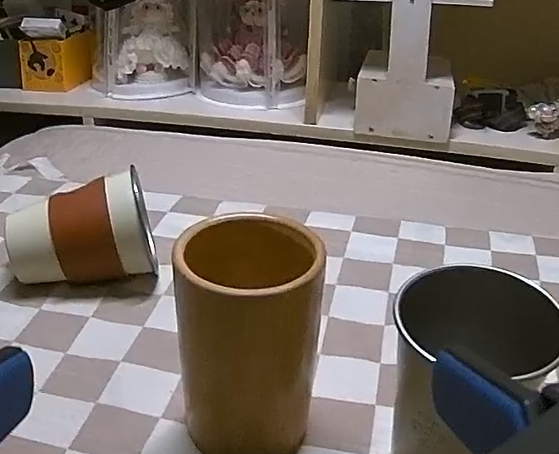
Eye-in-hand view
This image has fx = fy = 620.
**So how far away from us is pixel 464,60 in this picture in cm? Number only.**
100.1

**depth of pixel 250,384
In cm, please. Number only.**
29.2

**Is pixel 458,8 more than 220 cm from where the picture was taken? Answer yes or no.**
No.

